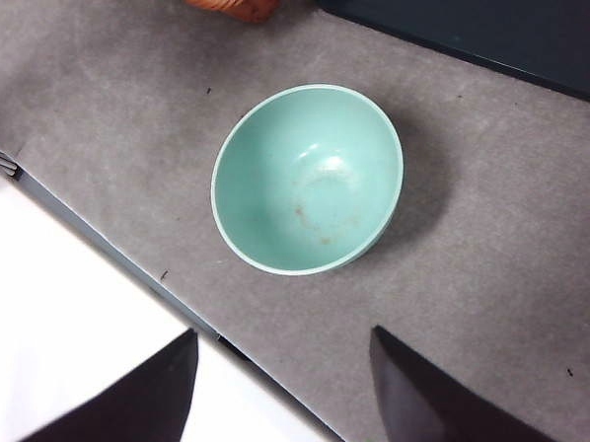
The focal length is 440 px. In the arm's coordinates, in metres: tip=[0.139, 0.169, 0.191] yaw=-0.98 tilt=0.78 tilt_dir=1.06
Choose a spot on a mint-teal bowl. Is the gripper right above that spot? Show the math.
Mint-teal bowl: pixel (308, 173)
Spot straight below the gripper: (395, 362)
Offset right in the picture: about -0.050 m
Offset up in the picture: about 0.131 m
Picture right, in the arm's axes = (cos(yaw), sin(yaw)) = (cos(-0.98), sin(-0.98)) = (0.557, -0.830)
Picture up, in the arm's axes = (-sin(yaw), cos(yaw)) = (0.830, 0.557)
Move = offset right * picture right + offset up * picture up = -0.050 * (0.557, -0.830) + 0.131 * (0.830, 0.557) = (0.081, 0.114) m
New position = tip + move = (0.139, 0.169) + (0.081, 0.114) = (0.220, 0.283) m
Distance to move = sqrt(0.081^2 + 0.114^2) = 0.140 m
Lined up (within 0.02 m)? 0.140 >= 0.02, so no
